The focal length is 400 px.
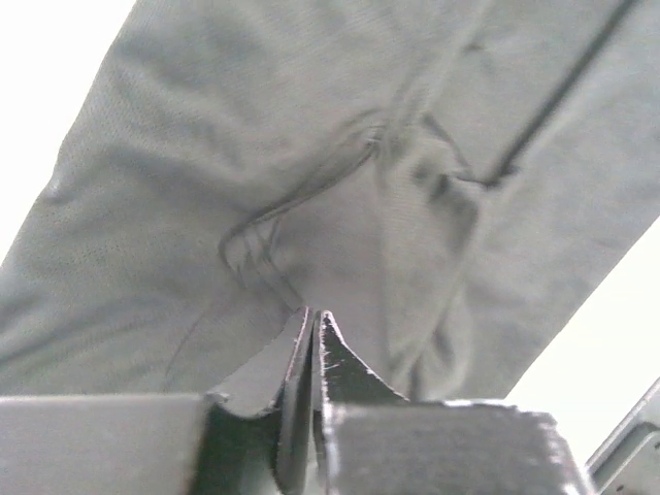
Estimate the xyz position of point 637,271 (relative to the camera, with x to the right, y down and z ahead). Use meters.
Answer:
(0.172, 0.012, 0.226)

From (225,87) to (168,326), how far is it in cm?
10.0

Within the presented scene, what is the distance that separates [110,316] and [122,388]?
3.6 cm

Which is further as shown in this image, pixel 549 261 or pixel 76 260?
pixel 549 261

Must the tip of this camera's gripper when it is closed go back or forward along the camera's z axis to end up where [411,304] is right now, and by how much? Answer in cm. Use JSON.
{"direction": "forward", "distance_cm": 4.8}

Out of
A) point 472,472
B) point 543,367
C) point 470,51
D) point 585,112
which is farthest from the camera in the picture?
point 543,367

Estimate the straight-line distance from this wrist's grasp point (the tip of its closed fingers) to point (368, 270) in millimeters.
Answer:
45

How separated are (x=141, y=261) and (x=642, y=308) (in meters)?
0.275

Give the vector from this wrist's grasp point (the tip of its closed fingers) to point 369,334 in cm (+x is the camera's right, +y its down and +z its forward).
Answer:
(2.4, 1.6, 4.8)

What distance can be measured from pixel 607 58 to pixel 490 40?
2.37 inches

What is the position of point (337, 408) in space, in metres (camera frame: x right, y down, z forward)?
(0.000, 0.013, 0.034)

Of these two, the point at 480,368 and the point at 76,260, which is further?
the point at 480,368

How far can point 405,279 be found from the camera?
0.623 ft

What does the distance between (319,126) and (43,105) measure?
3.71 inches

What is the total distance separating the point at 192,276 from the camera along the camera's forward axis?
0.542 feet

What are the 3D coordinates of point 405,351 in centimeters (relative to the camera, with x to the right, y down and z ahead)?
(3.5, 5.1, 20.5)

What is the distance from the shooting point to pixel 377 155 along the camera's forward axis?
166 mm

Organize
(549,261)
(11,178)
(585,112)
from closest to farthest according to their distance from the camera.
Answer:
(11,178)
(585,112)
(549,261)

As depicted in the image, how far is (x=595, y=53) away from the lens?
0.174 metres

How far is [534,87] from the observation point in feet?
0.567

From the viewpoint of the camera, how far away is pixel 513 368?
22.8 centimetres

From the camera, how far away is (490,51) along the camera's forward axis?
163 mm

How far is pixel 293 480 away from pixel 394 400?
2.5 cm

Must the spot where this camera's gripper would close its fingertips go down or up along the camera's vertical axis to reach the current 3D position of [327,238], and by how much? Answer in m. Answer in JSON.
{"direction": "up", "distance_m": 0.030}

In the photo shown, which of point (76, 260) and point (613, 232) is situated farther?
point (613, 232)

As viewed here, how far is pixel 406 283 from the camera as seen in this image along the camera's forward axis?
19.1 centimetres

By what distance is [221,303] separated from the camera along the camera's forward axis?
0.565ft
